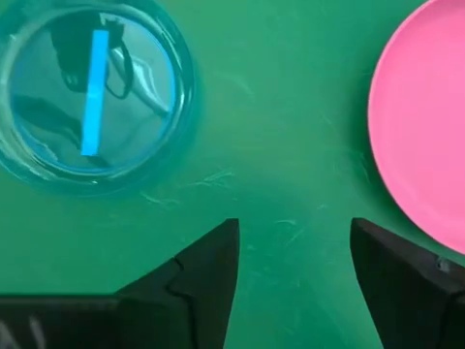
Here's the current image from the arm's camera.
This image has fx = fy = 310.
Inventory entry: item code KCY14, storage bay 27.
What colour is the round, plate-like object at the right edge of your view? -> It is pink.
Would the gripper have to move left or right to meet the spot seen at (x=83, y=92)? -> left
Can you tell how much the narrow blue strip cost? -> No, I can't tell its price.
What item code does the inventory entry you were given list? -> KCY14
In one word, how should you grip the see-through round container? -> Gently
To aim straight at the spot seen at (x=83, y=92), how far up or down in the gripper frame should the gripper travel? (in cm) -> up by 3.3
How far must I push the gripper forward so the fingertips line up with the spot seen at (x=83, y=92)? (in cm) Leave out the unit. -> 14.3
